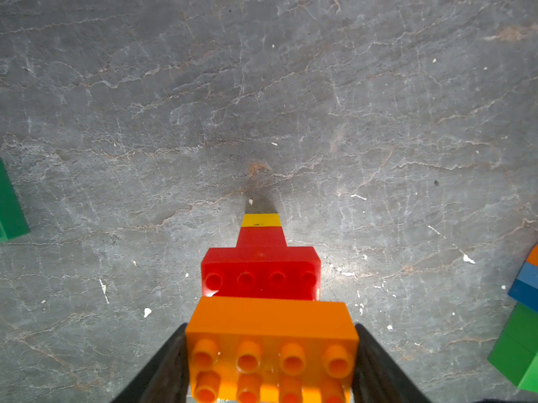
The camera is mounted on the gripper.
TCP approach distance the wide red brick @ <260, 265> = 3.1 cm
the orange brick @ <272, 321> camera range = 8.4 cm
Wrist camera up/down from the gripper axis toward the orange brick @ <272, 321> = up
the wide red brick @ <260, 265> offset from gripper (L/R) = 0.6 cm to the left
